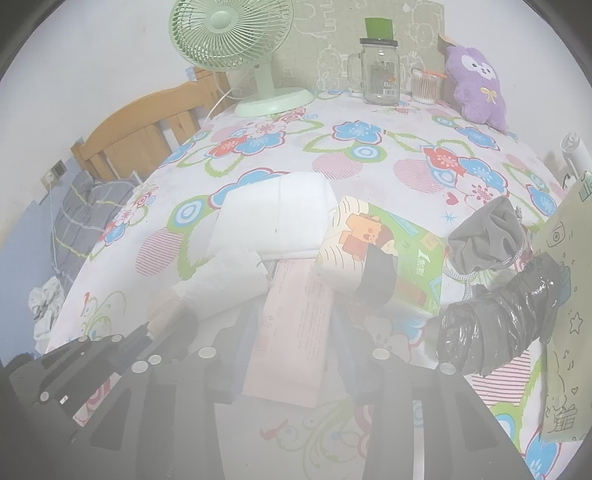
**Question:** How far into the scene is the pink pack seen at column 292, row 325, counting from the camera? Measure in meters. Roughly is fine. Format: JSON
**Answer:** {"value_m": 0.12}

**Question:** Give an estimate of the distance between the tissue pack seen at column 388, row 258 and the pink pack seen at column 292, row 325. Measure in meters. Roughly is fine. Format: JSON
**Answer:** {"value_m": 0.06}

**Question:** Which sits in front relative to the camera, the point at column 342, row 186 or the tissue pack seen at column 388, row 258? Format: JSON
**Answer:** {"value": "tissue pack seen at column 388, row 258"}

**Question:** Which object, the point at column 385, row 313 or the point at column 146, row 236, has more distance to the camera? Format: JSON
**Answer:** {"value": "point at column 146, row 236"}

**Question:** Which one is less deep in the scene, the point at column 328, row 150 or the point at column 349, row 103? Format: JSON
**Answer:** {"value": "point at column 328, row 150"}

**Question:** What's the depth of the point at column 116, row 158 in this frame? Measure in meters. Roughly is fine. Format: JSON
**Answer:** {"value_m": 0.69}

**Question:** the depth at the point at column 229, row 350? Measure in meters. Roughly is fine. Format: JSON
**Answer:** {"value_m": 0.08}

